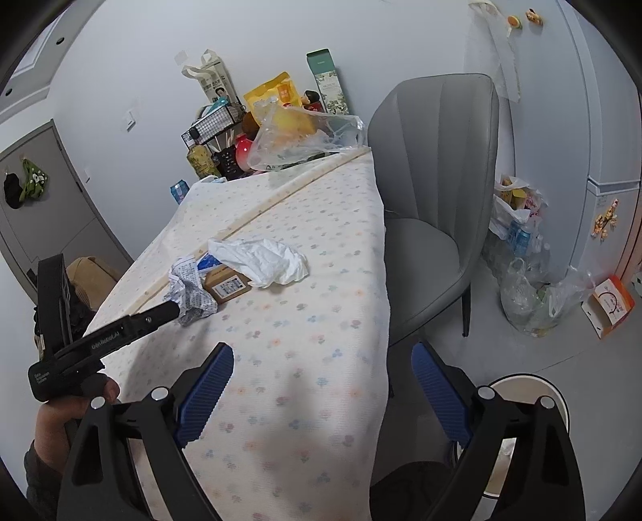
Q: Of the two, the point at [488, 431] and the point at [299, 323], which is closest to the camera?
A: The point at [488, 431] is closer to the camera.
Q: The point at [334, 241]: more than 17 cm from the lens or not? Reply YES or NO.
A: YES.
Q: What's the range from the camera to the point at [192, 388]? Roughly is fine.
A: Estimated at 7 cm.
Q: What's the spatial distance between the point at [471, 388] and the point at [192, 388]? Roughly is fine.
A: It comes to 10 cm.
Q: Given the point at [320, 374] and the point at [358, 286], return the one closer to the camera.
A: The point at [320, 374], it seems.
Q: Judging from the image, how far is the point at [358, 286] from the point at [488, 431]? Roughly is fine.
A: Close to 17 cm.
Q: Estimate how far from the lens the point at [471, 388] is. Roughly is fine.
A: Somewhere near 7 cm.
